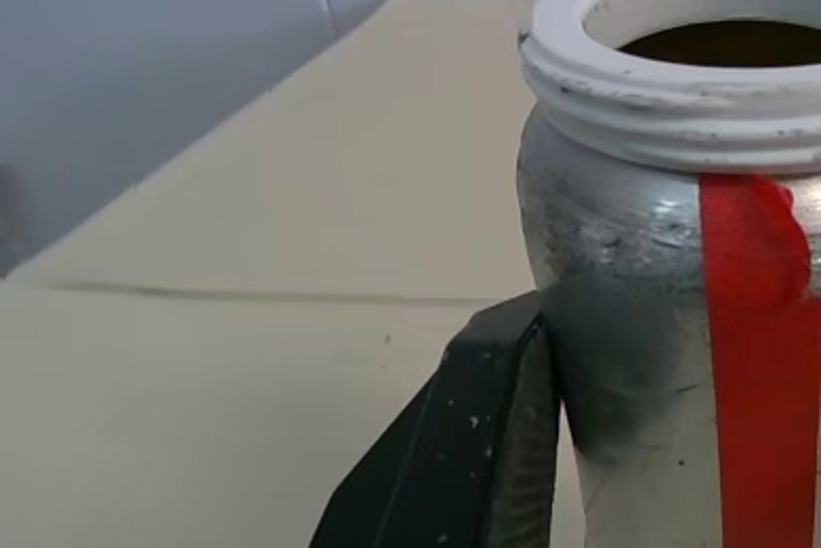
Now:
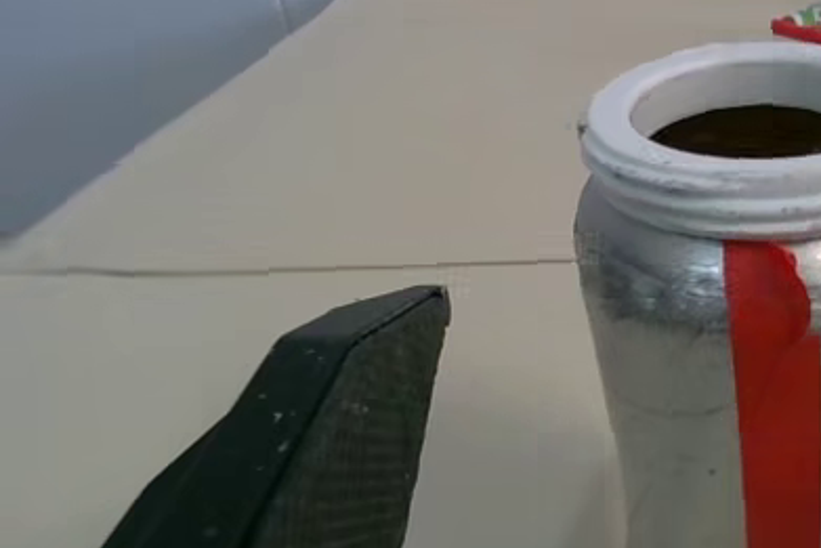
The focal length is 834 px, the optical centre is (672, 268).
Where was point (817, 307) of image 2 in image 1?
moved
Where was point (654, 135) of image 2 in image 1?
moved
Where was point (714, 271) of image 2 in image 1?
moved
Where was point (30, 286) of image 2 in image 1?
[38, 298]
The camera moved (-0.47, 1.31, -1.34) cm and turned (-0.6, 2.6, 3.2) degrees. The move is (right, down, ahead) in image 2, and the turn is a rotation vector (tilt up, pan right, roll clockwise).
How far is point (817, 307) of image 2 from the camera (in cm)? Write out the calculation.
In image 1: it moved, so can't triangulate
Estimated depth ~ 8.5 cm
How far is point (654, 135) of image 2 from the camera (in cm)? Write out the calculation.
In image 1: it moved, so can't triangulate
Estimated depth ~ 10.6 cm
